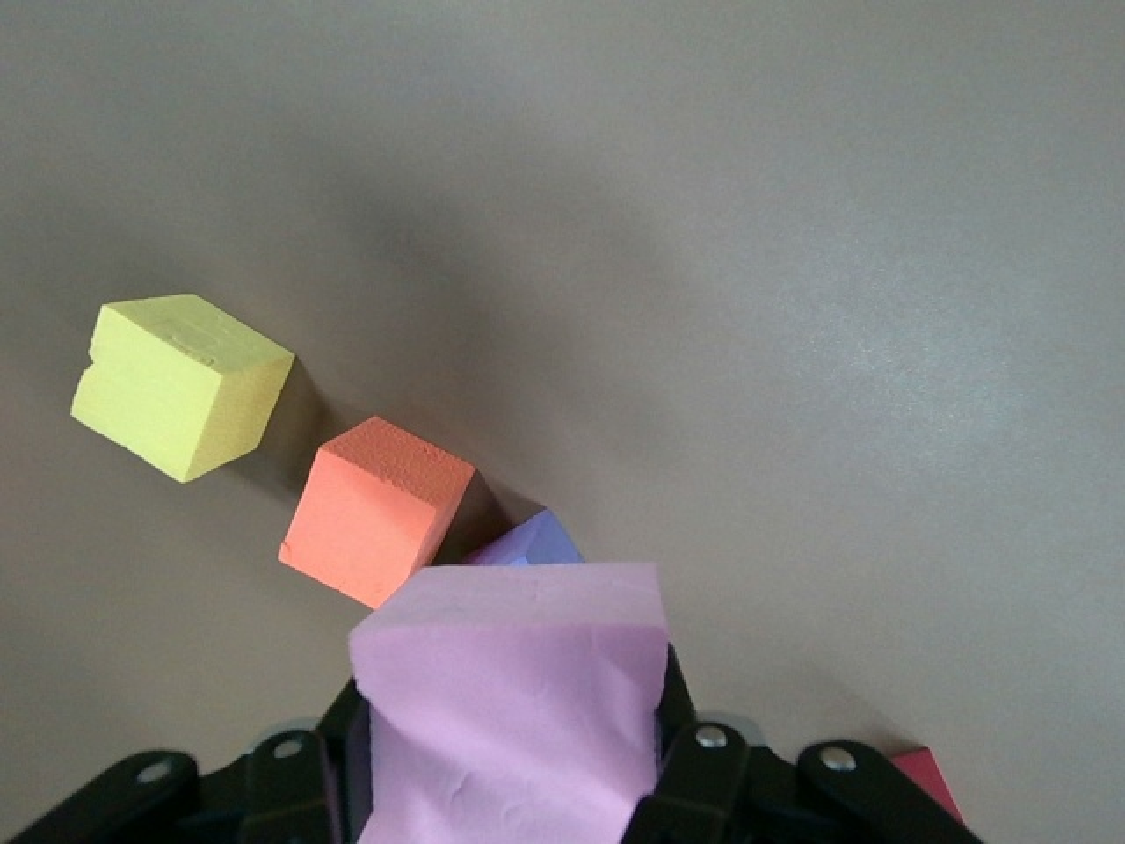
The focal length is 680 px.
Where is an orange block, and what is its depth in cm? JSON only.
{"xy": [384, 491], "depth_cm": 29.4}
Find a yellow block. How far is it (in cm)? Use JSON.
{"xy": [181, 382], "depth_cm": 29.6}
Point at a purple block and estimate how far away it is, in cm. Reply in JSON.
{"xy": [537, 544], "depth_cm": 31.3}
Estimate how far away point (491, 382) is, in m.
0.33
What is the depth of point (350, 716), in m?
0.12
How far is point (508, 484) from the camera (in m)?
0.35
